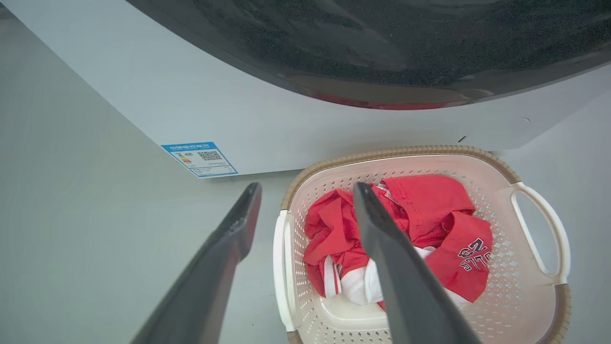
How far is it from the basket at (x=392, y=152) over to the handle at (x=282, y=267)? Roughly is fine. Don't use digits.
Answer:
eighteen centimetres
So how far away from us is the basket at (x=392, y=152) in this picture? Roughly is fine. Don't use digits.
Answer:
twenty-nine centimetres
What's the straight distance from pixel (x=540, y=291) over to pixel (x=309, y=217)? Roughly is fine. Don't use digits.
Answer:
twenty-eight centimetres
